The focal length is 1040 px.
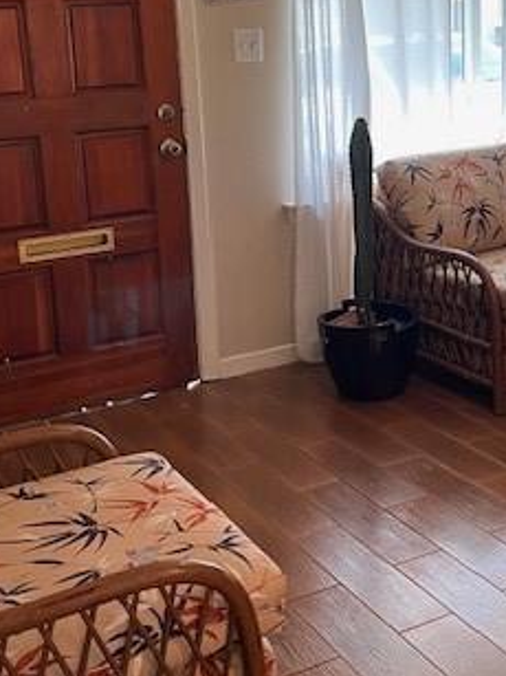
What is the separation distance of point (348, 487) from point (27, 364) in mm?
1311

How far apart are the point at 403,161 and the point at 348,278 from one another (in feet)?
1.79

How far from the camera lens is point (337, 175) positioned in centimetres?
410

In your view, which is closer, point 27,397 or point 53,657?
point 53,657

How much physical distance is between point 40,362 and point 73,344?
0.13m

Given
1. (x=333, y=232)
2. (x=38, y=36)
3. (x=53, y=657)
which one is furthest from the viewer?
(x=333, y=232)

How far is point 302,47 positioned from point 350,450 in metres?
1.55

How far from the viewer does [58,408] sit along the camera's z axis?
12.8ft

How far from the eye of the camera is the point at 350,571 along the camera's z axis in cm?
275

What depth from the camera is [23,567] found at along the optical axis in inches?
76.9

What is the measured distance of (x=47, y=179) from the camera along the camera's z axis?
367 centimetres

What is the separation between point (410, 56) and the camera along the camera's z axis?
4.13 metres

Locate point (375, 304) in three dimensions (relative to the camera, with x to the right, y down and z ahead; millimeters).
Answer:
(461, -126, 3924)

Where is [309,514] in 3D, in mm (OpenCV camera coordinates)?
(163, 500, 3066)

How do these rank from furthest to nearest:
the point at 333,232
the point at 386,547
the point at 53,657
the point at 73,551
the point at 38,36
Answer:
the point at 333,232 > the point at 38,36 > the point at 386,547 > the point at 73,551 > the point at 53,657

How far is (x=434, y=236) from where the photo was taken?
13.0 feet

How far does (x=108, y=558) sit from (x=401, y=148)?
8.81 feet

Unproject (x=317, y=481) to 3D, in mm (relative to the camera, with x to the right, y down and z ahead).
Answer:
(202, 435, 3272)

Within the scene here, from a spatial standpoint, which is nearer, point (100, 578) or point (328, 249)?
point (100, 578)

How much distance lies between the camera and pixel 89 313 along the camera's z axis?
3883 millimetres

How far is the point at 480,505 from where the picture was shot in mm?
3039

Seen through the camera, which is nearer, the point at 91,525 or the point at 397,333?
the point at 91,525

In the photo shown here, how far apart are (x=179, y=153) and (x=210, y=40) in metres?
0.44
